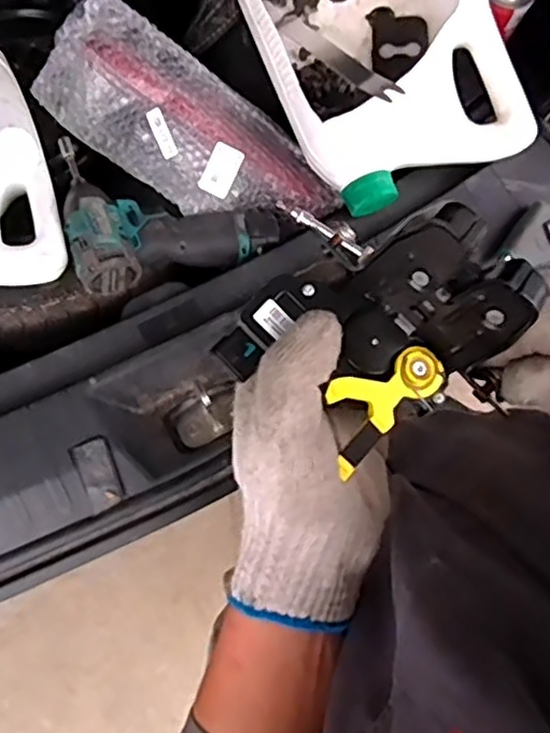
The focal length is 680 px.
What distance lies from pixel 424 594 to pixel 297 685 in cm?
7.9

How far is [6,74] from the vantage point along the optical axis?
0.69 metres

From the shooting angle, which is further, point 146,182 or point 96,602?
point 96,602

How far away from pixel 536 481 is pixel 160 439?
355mm

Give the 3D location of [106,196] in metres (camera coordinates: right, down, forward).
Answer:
(-0.168, -0.169, 0.654)

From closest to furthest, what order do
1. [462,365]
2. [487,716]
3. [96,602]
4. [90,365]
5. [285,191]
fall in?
[487,716], [462,365], [90,365], [285,191], [96,602]

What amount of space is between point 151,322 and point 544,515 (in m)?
0.41

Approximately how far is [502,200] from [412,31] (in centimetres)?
21.6

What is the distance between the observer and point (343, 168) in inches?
24.40

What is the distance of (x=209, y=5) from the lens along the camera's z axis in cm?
70.8

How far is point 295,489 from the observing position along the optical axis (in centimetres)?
28.1

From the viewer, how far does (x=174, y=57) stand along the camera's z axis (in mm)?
674

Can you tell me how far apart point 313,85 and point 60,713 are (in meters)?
1.15

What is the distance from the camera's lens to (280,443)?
0.916 ft

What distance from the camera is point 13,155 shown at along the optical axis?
65.1 cm

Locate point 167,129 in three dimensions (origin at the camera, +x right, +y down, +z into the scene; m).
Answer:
(-0.108, -0.238, 0.659)

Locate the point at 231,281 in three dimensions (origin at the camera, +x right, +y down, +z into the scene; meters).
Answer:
(-0.041, -0.082, 0.644)

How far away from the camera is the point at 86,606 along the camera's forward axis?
1.26 meters

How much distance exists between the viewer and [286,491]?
0.924 feet

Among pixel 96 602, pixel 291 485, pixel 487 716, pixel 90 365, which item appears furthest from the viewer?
pixel 96 602

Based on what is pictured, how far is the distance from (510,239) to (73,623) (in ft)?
3.42

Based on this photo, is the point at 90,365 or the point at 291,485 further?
the point at 90,365

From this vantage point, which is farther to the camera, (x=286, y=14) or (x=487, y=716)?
(x=286, y=14)
